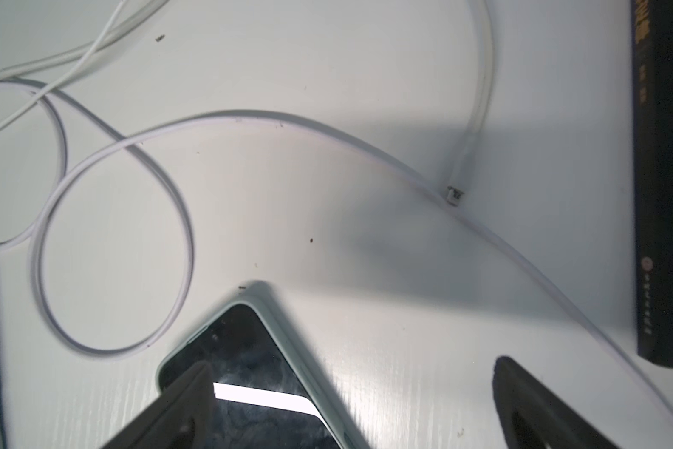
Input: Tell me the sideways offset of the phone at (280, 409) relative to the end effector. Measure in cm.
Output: 3.5cm left
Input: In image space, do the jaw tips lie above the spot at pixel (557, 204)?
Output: no
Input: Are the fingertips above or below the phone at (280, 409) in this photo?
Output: above
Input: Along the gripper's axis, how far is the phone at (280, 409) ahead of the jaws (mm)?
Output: approximately 30mm
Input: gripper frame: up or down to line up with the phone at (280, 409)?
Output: down
